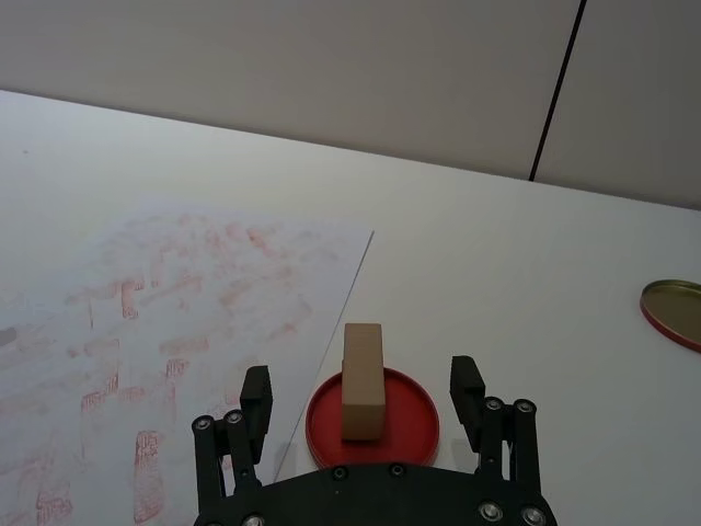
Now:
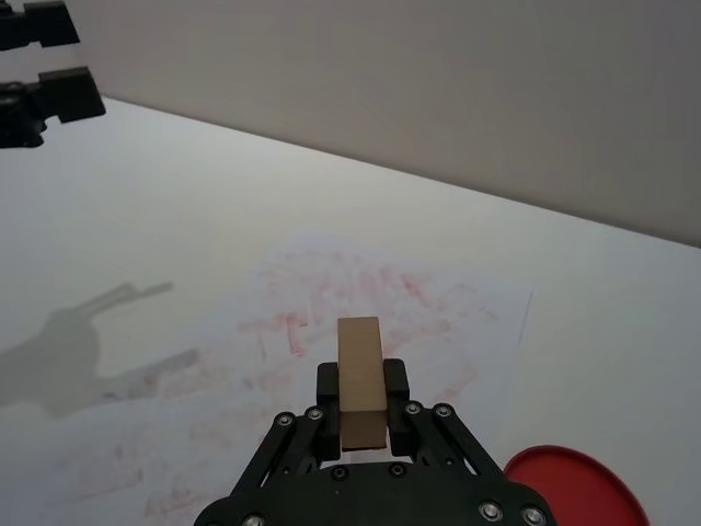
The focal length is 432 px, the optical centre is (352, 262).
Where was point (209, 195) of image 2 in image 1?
[43, 172]
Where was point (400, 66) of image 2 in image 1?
[241, 23]
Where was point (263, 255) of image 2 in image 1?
[101, 226]
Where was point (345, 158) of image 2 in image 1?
[202, 125]
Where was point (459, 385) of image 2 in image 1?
[294, 322]
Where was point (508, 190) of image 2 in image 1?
[363, 143]
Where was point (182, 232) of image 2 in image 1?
[6, 212]
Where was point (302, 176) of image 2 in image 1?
[153, 146]
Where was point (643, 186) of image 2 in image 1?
[476, 128]
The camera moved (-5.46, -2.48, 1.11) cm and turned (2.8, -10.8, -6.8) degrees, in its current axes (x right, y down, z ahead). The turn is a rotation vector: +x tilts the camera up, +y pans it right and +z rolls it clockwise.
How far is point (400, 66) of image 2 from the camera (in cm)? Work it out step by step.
Same point in image 1: (241, 23)
Lens distortion: small
Without the rotation = (241, 23) rotated by (-2.8, 10.8, 6.8) degrees = (352, 49)
Parallax in x = 352 - 400 = -48 px
Pixels from centre = 352 - 352 = 0 px
Depth = (focal length * move right - pixels from centre * move ahead) / parallax = (432 * (-5.46) - 0 * 1.11) / (-48) = (-2358.72 - 0) / (-48) = -2358.72 / (-48) = 49.1 cm
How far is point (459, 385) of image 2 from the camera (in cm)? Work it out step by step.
Same point in image 1: (294, 322)
Lens distortion: small
Without the rotation = (294, 322) rotated by (-2.8, 10.8, 6.8) degrees = (368, 341)
Parallax in x = 368 - 459 = -91 px
Pixels from centre = 368 - 352 = 16 px
Depth = (focal length * move right - pixels from centre * move ahead) / parallax = (432 * (-5.46) - 16 * 1.11) / (-91) = (-2358.72 - 17.76) / (-91) = -2376.48 / (-91) = 26.1 cm
